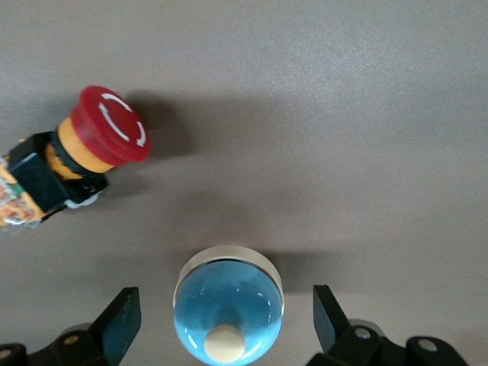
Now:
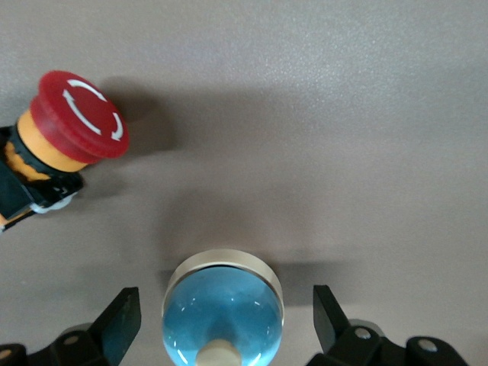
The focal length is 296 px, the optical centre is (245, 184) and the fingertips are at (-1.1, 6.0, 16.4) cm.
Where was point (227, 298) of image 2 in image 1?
[233, 288]
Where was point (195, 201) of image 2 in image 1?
[206, 201]
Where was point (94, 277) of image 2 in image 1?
[112, 268]
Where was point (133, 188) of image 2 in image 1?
[150, 188]
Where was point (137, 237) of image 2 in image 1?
[153, 232]
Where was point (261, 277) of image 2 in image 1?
[264, 270]
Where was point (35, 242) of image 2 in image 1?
[61, 234]
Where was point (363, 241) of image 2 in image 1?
[356, 241]
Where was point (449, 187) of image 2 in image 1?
[434, 194]
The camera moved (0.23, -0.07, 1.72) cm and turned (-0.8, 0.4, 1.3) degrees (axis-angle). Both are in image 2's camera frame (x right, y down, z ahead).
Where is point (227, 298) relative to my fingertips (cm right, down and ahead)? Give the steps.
In image 1: (233, 288)
Lens distortion: small
With the camera's turn undone = (233, 288) rotated by (0.8, -0.4, -1.3) degrees = (233, 284)
Shift in y = 284 - 298 = -14 px
Pixels from centre = 284 - 184 = 100 px
Depth = (focal length × move down - pixels from centre × move ahead) / shift = (296 × (-0.07) - 100 × 1.72) / (-14) = (-20.72 - 172) / (-14) = -192.72 / (-14) = 13.8 cm
Right of the camera = (x - centre x) × depth / focal length = (227 - 245) × 13.8 / 296 = -0.8 cm
Down from the camera = (y - centre y) × depth / focal length = (298 - 184) × 13.8 / 296 = 5.3 cm
From the fingertips = (right, down, depth) - fingertips = (-0.8, 5.3, 13.8) - (-1.1, 6.0, 16.4) = (0.3, -0.7, -2.6) cm
Between the fingers? yes
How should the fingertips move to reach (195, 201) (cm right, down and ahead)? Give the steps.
In image 1: (206, 201)
Lens distortion: small
With the camera's turn undone = (206, 201) rotated by (0.8, -0.4, -1.3) degrees = (204, 198)
Shift in x = 204 - 195 = 9 px, too small to triangulate
Depth ≈ 14.6 cm
Right of the camera = (x - centre x) × depth / focal length = (195 - 245) × 14.6 / 296 = -2.5 cm
Down from the camera = (y - centre y) × depth / focal length = (201 - 184) × 14.6 / 296 = 0.8 cm
From the fingertips = (right, down, depth) - fingertips = (-2.5, 0.8, 14.6) - (-1.1, 6.0, 16.4) = (-1.4, -5.2, -1.8) cm
Between the fingers? no
